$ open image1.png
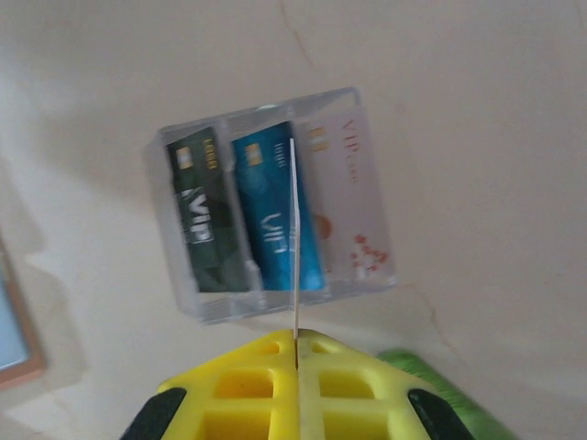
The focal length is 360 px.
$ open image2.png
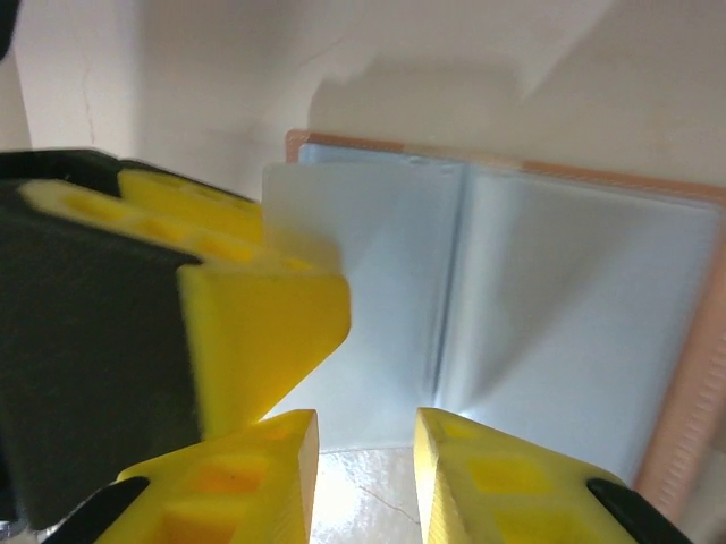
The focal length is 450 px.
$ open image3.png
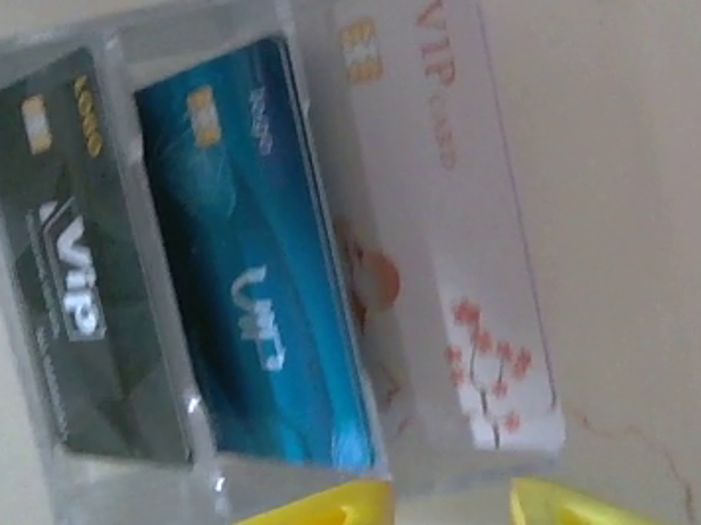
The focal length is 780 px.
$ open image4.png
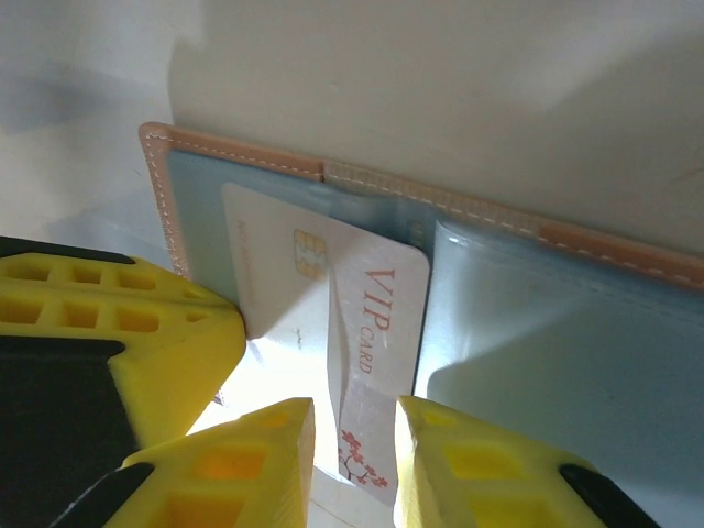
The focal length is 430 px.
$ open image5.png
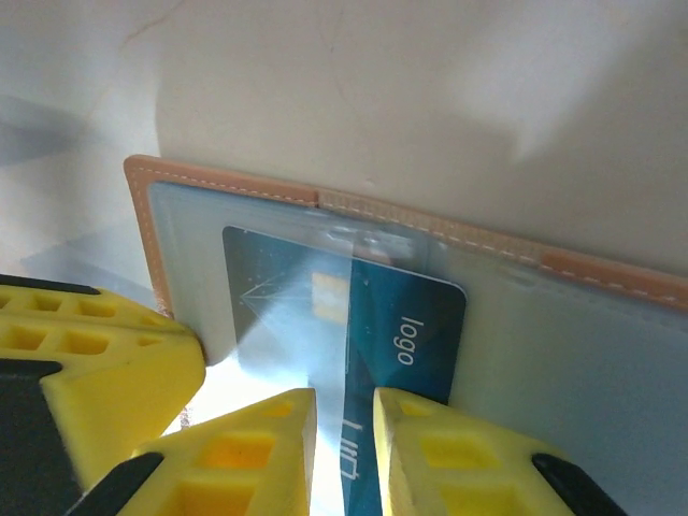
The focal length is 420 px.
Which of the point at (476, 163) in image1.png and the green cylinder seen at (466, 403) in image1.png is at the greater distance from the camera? The point at (476, 163) in image1.png is the more distant one.
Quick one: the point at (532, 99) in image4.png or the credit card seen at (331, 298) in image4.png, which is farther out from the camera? The credit card seen at (331, 298) in image4.png, by depth.
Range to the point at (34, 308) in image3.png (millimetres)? About 181 mm.
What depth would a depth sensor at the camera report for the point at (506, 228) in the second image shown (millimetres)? Maybe 127 mm.
